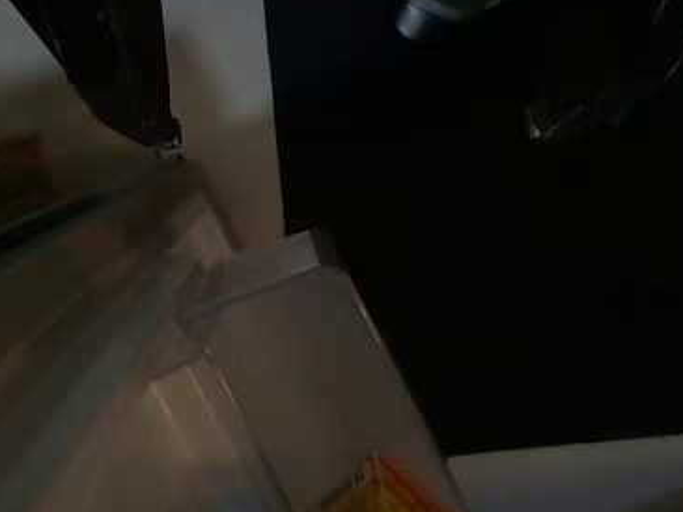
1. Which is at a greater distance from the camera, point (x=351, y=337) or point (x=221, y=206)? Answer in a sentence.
I think point (x=221, y=206).
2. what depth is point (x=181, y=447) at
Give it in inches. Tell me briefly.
13.4 inches or so.
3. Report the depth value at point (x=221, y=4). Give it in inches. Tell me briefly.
Close to 25.0 inches.
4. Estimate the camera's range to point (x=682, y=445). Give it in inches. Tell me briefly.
Roughly 29.6 inches from the viewpoint.
